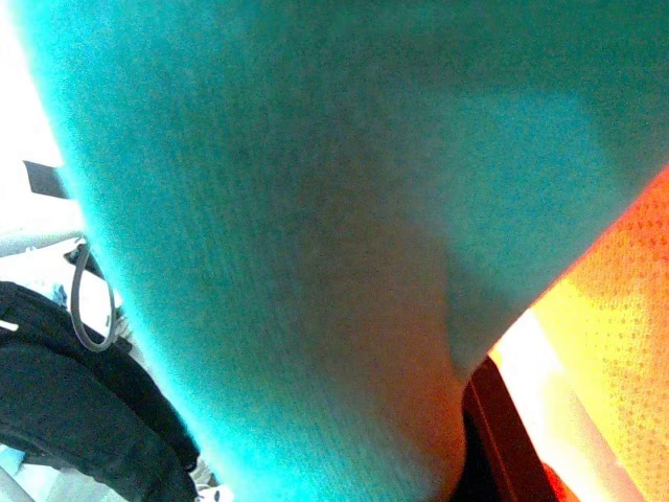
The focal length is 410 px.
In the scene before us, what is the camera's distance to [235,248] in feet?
0.162

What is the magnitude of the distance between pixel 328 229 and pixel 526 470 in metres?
0.045

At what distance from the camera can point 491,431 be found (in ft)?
0.200

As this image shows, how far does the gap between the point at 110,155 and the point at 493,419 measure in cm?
6.4

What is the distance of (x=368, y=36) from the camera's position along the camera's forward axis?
4.7 cm

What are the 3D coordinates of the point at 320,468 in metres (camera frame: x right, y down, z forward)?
(-0.001, 0.030, 0.057)

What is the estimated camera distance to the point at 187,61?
1.77 inches

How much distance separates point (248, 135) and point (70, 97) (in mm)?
20

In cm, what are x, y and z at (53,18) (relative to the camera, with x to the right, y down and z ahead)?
(-2.8, -2.4, 4.2)

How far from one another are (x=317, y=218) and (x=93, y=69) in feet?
0.096

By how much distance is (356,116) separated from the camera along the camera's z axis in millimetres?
49

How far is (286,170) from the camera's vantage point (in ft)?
0.159

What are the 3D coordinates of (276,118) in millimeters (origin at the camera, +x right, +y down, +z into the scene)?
(-6, -15, 47)

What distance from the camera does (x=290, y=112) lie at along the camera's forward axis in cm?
4.7

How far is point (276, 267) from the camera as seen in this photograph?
0.164 feet

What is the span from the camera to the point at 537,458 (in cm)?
6.0
